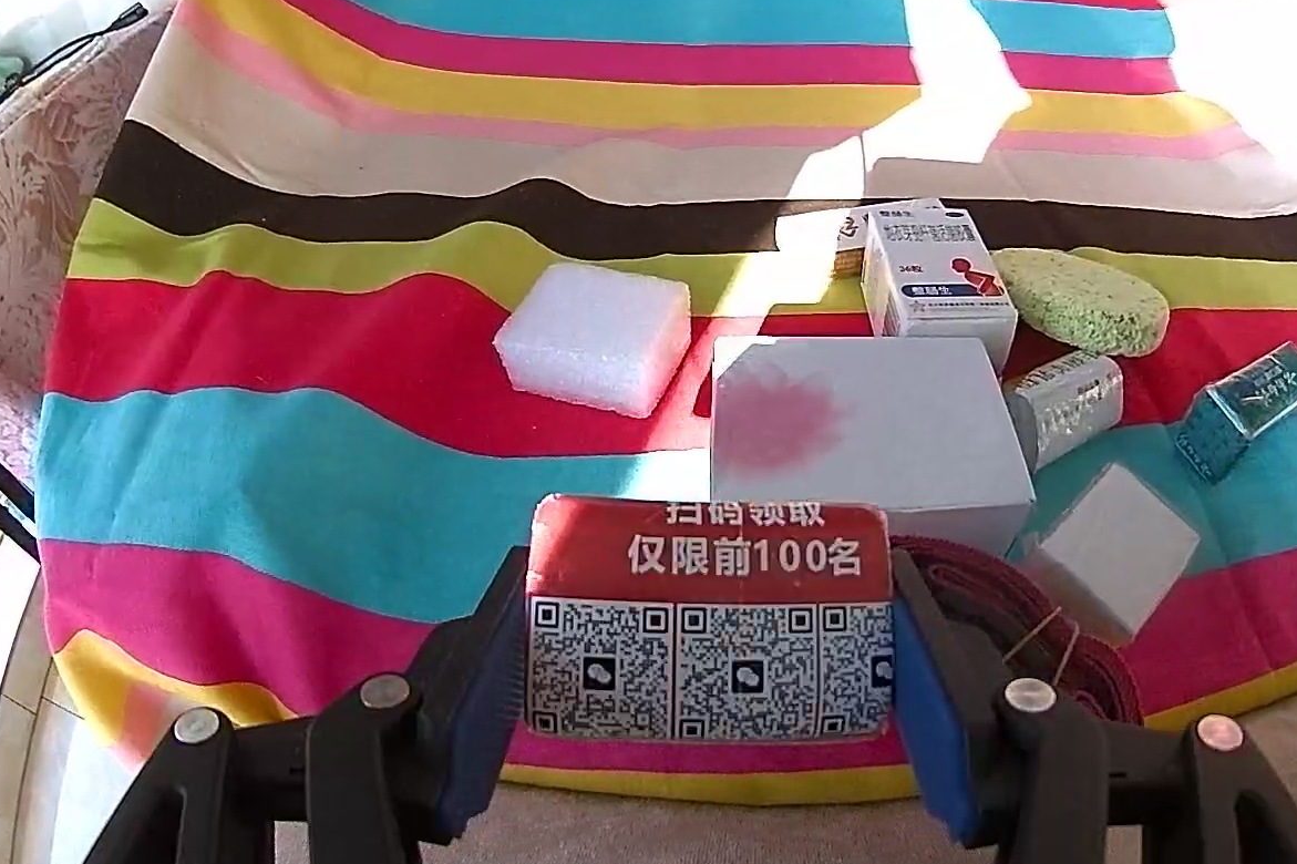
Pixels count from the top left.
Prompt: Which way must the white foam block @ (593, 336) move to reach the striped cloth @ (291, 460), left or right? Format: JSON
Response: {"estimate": "left"}

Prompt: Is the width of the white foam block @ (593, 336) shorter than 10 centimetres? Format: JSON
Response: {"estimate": true}

